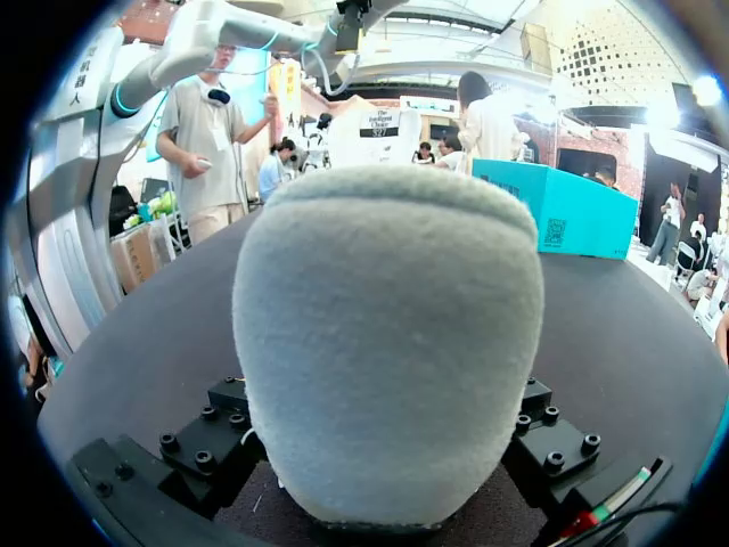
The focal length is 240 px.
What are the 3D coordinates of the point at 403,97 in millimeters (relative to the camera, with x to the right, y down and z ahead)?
(617, -4975, 5122)

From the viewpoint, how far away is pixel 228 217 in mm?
883

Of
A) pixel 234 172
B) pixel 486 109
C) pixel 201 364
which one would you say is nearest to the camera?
pixel 201 364

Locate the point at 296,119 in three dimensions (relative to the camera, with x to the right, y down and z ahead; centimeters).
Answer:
(-162.8, -311.1, 365.9)

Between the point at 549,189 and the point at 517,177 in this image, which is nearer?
the point at 549,189

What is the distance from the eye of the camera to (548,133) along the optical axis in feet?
13.120

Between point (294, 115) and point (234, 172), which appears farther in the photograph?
point (294, 115)

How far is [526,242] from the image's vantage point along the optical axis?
0.041 metres

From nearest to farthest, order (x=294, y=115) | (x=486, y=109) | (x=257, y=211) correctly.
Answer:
1. (x=257, y=211)
2. (x=486, y=109)
3. (x=294, y=115)

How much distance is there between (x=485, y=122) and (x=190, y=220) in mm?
1628

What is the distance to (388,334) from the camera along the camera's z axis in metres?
0.038

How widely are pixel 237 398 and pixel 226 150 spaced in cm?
113.2

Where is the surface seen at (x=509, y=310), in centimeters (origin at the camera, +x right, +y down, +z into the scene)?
(2.3, 0.6, 3.9)

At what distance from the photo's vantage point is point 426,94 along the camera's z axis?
499.7 cm

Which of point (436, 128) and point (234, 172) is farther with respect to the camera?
point (436, 128)

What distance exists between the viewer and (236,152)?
877 millimetres

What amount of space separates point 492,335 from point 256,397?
0.172ft

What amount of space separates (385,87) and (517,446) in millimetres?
7323

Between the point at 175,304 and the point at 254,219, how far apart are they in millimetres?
388

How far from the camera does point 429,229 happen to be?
0.039m

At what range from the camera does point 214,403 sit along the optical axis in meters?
0.064

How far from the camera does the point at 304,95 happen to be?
402.4cm

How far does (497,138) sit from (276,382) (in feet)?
5.150
